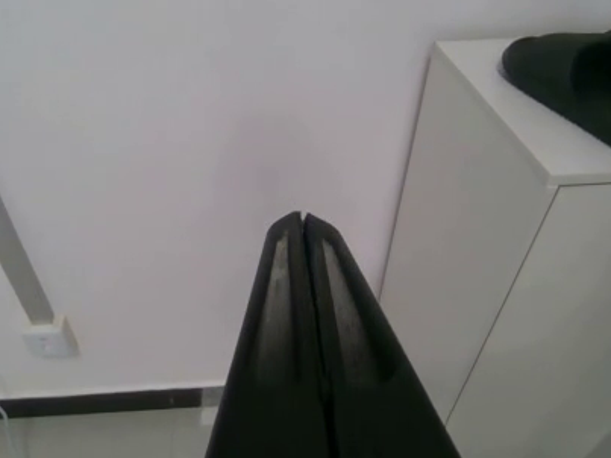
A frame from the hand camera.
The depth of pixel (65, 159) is 0.53m.
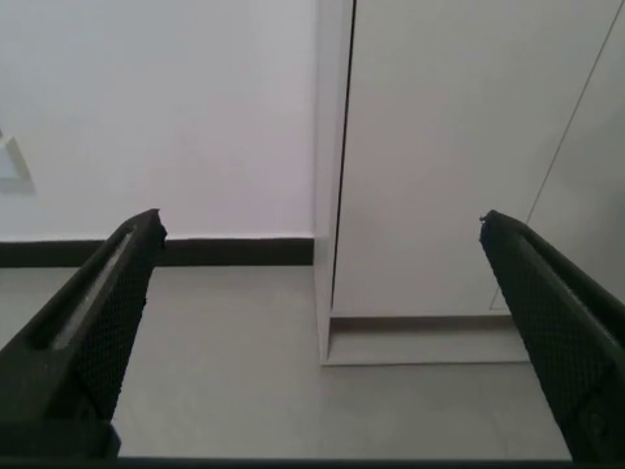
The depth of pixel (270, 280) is 0.76m.
